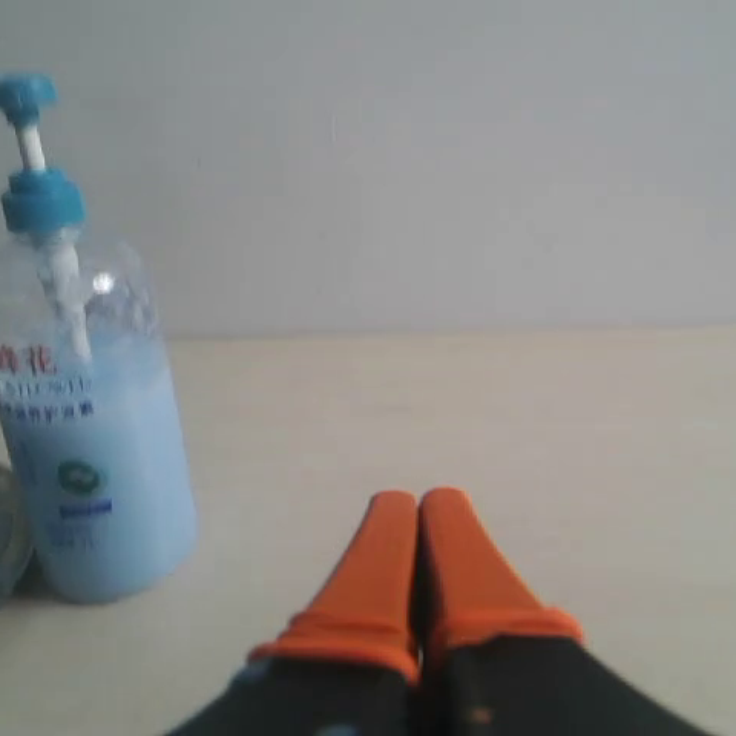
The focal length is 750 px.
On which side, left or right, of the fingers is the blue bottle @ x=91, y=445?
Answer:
Left
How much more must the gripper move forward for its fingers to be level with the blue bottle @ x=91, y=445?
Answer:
0.235 m
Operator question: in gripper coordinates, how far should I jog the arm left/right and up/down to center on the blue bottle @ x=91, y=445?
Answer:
Left by 0.155 m / down by 0.105 m
